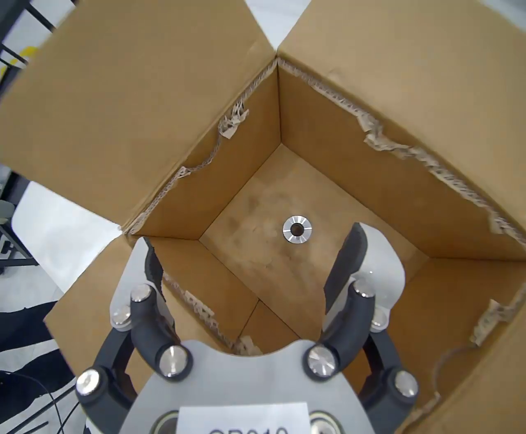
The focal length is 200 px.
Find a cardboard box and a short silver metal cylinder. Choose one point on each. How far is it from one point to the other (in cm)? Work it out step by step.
Cardboard box: at (386, 113), depth ≈ 16.4 cm
Short silver metal cylinder: at (296, 228), depth ≈ 31.6 cm
Gap in the image plane ≈ 12.2 cm
Depth gap = 31.6 − 16.4 = 15.2 cm
Distance = √(gap in the image plane² + depth gap²) = √(12.2² + 15.2²) = 19.5 cm
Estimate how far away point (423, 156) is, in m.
0.160
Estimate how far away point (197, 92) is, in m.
0.171
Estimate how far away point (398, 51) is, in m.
0.157
